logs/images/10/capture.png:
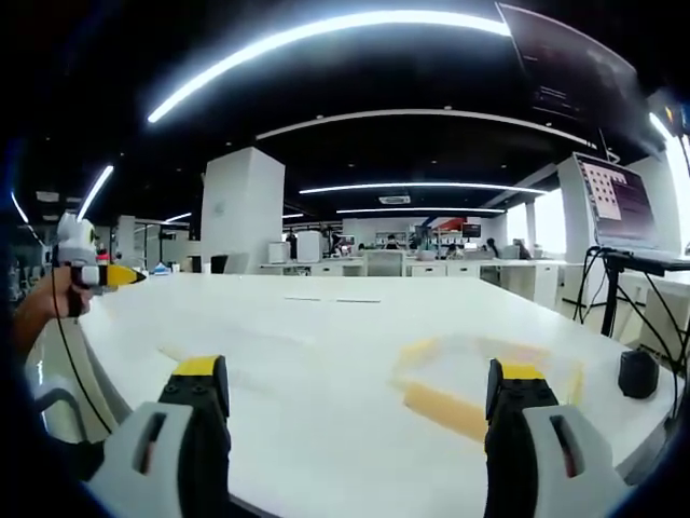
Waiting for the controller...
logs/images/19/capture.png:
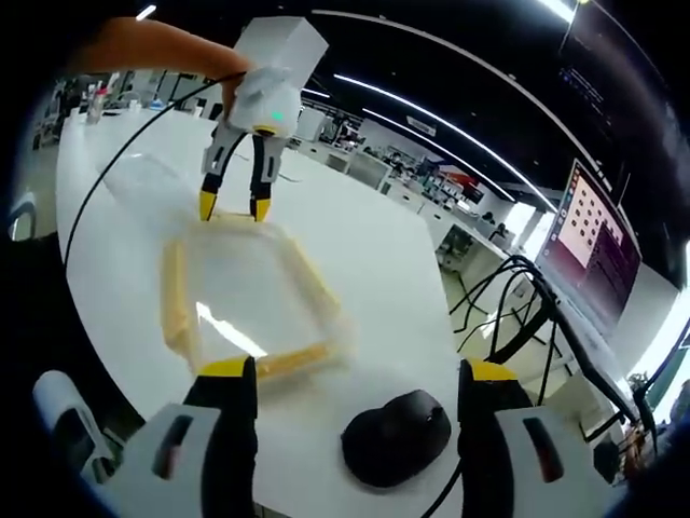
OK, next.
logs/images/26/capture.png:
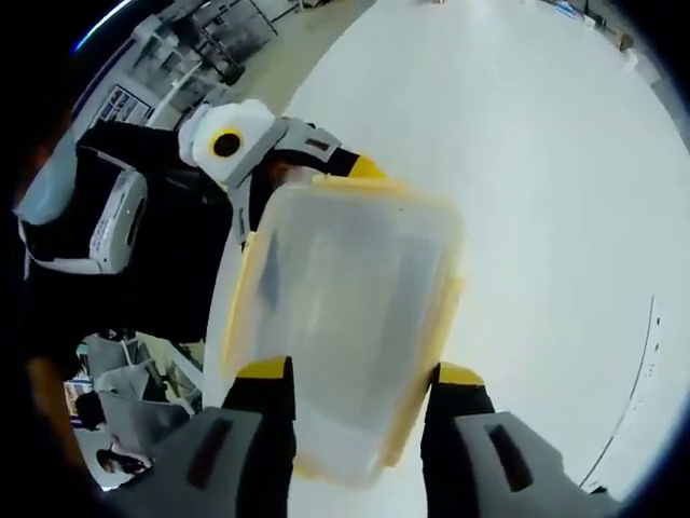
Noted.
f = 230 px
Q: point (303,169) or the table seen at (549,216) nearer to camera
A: the table seen at (549,216)
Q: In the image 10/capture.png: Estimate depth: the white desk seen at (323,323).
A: 1.4 feet
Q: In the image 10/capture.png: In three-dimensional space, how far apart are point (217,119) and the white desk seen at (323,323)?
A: 10.7 feet
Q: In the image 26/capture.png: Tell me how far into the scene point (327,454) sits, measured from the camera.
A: 0.6 feet
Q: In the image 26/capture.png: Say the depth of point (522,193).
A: 0.6 feet
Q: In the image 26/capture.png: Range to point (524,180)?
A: 0.6 feet
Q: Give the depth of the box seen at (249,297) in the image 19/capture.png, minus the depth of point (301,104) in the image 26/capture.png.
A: -0.3 feet
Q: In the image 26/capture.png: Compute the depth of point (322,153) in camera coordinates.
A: 0.5 feet
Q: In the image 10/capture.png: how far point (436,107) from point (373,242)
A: 11.4 feet
